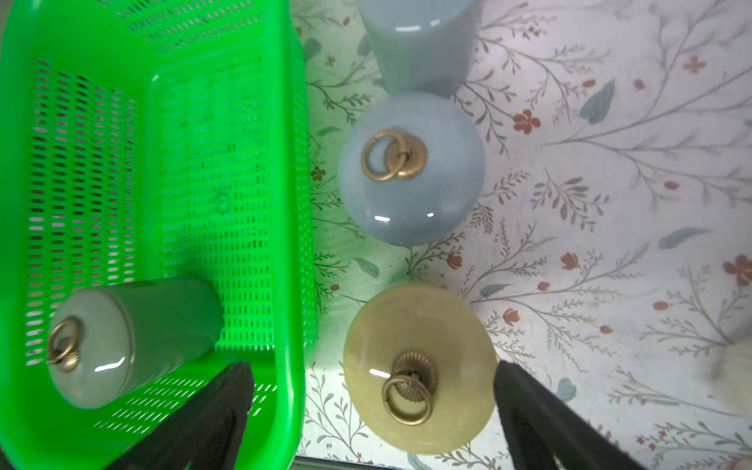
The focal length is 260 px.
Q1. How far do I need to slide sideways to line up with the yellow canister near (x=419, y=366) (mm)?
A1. 21 mm right, approximately.

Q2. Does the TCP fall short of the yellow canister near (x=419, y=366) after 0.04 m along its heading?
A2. Nope

